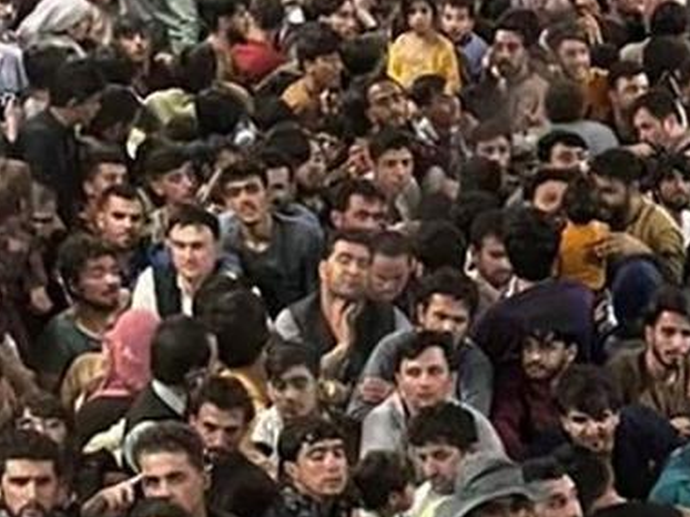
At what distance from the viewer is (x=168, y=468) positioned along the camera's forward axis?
4.07 m

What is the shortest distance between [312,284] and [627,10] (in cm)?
289

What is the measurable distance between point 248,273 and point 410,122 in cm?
111

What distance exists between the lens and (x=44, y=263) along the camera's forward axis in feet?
19.2

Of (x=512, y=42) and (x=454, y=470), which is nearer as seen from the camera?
(x=454, y=470)

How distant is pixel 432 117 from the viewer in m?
6.72

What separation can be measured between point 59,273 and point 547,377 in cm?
139

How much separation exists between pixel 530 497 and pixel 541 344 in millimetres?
835

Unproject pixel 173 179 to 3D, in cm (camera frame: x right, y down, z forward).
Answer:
(-43, -20, 576)

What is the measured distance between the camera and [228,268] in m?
5.45

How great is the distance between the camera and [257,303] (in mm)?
4897

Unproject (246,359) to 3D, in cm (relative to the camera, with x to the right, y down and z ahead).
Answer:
(-21, 21, 487)

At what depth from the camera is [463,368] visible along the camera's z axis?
15.7 feet

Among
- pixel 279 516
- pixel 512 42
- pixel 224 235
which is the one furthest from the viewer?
pixel 512 42

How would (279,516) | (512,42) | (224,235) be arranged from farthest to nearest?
(512,42) > (224,235) > (279,516)

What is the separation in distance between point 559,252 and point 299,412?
113 centimetres

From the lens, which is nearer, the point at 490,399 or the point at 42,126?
the point at 490,399

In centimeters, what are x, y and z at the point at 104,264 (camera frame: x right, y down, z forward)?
(-56, 1, 535)

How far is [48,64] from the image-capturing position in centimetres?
698

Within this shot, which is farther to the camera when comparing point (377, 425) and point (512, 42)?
point (512, 42)

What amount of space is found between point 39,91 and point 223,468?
281cm

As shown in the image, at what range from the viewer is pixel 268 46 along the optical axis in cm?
769

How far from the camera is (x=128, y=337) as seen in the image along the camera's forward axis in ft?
16.6
